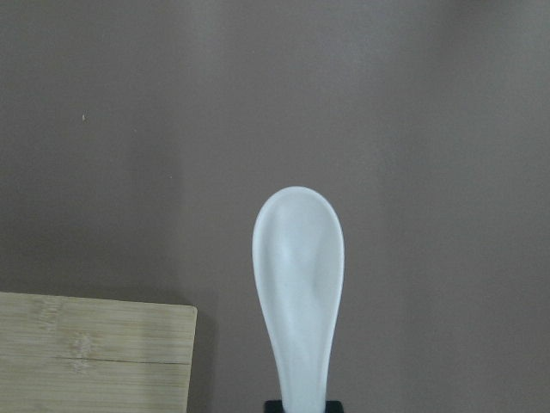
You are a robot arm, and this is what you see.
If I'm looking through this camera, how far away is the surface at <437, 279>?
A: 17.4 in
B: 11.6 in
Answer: B
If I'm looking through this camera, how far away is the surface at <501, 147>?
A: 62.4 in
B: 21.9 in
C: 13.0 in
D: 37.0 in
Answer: C
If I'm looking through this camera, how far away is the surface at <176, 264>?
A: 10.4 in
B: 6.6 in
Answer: A
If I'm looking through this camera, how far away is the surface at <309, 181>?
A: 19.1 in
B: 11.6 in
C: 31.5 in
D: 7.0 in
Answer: B
